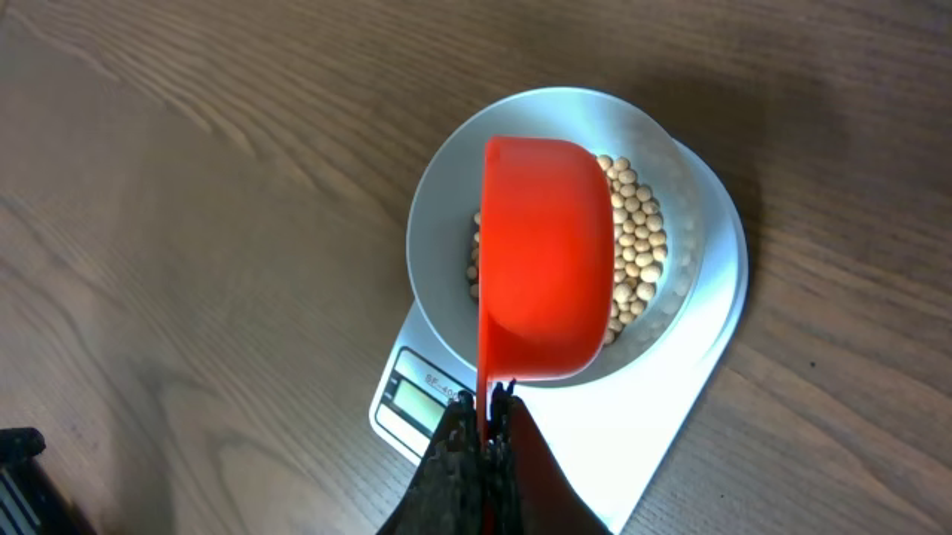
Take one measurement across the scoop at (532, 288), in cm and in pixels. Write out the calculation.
True size ≈ 2.6 cm
Endpoints: (479, 288), (611, 289)
Apparent size = √((611 - 479)² + (289 - 288)²) = 132 px
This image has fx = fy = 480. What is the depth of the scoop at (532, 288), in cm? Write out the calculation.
Distance from the camera = focal length × true size / apparent size = 480 × 2.6 / 132 = 9.5 cm
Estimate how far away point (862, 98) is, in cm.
21.6
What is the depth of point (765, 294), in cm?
22.6
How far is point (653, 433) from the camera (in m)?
0.222
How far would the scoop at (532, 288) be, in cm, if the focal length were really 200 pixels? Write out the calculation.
Distance from the camera = focal length × true size / apparent size = 200 × 2.6 / 132 = 3.9 cm
